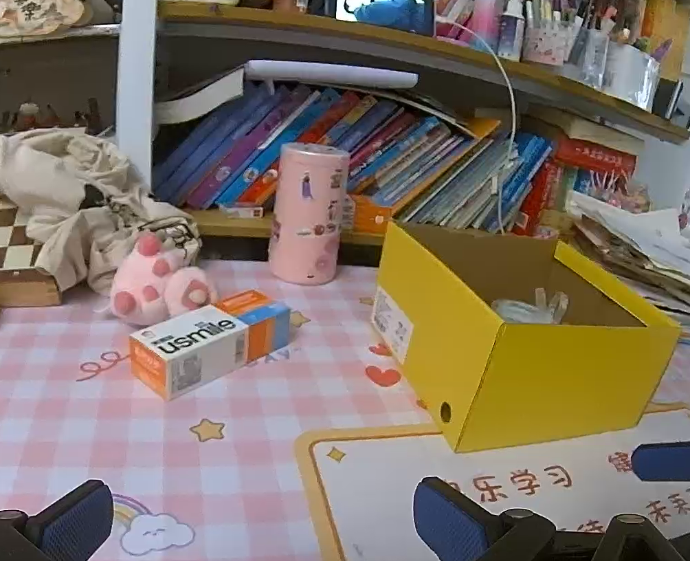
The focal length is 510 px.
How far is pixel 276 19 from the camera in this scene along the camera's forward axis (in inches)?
22.84

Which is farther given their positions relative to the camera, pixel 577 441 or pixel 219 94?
pixel 219 94

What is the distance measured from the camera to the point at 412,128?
0.754 m

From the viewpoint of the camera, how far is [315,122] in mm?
717

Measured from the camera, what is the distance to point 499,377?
0.362 m

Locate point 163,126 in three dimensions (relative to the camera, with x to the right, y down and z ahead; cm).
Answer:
(-24.6, -22.5, 67.3)

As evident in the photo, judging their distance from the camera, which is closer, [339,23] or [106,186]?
[106,186]

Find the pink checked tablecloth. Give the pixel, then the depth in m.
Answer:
(24, 410), 0.338 m

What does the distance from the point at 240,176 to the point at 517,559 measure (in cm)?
69.4

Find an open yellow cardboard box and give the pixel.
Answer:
(539, 361)

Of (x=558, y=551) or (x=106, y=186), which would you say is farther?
(x=106, y=186)

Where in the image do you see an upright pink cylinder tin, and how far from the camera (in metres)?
(309, 214), 0.596 metres

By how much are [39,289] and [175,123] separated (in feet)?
0.921

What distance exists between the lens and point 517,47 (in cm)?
67.7

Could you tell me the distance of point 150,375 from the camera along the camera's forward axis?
0.387m

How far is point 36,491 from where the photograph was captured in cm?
26.9

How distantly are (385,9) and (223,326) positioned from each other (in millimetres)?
498

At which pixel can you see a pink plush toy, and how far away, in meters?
(161, 289), 0.453 meters

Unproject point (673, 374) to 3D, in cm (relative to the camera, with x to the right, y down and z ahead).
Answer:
(46.4, 10.7, 60.4)

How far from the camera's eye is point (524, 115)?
90.0 centimetres

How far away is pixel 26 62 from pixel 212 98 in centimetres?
42.8

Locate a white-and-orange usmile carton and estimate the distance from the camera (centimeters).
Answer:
(213, 344), 40.7 centimeters
